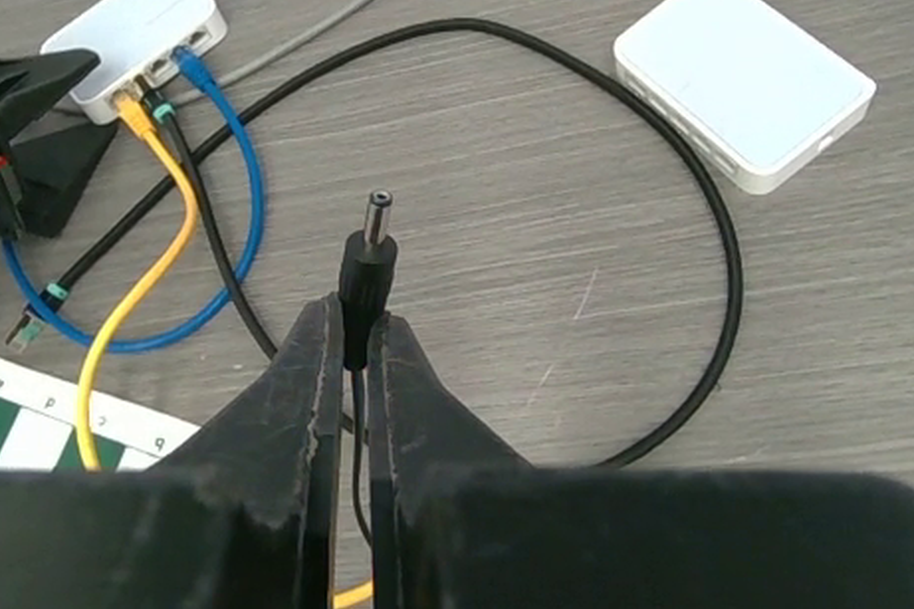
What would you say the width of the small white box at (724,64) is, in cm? Looks like 7.6 centimeters.
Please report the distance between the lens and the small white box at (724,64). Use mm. Maybe 409 millimeters.
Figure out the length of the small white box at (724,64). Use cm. It measures roughly 10.7 centimeters.
